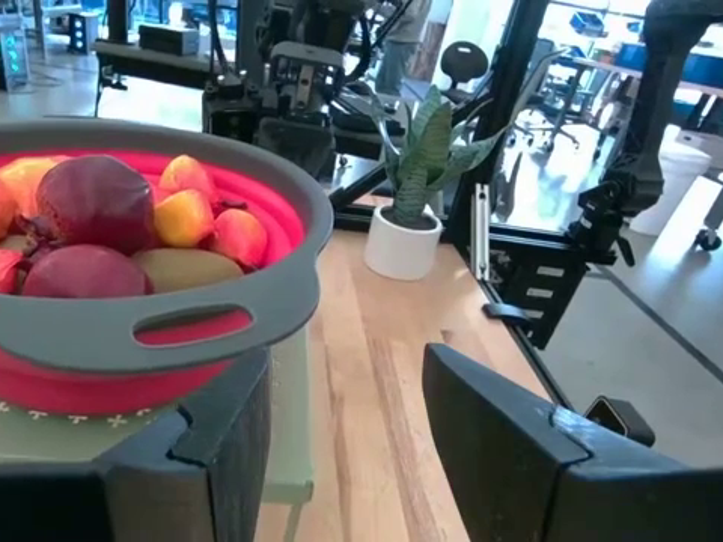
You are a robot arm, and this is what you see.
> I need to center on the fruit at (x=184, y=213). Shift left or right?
Left.
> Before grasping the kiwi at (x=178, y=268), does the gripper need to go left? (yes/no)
Yes.
